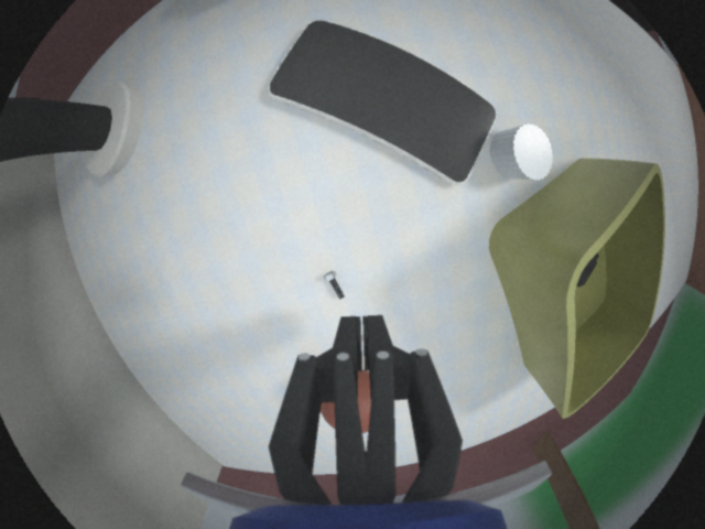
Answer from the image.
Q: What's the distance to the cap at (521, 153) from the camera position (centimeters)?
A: It's 10.8cm away.
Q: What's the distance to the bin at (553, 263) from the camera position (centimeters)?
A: It's 9.1cm away.
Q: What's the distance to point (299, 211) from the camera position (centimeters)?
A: It's 15.0cm away.
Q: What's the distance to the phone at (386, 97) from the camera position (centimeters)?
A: It's 11.8cm away.
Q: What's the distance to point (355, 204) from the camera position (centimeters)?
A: It's 14.9cm away.
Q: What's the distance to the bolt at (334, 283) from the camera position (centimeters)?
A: It's 16.1cm away.
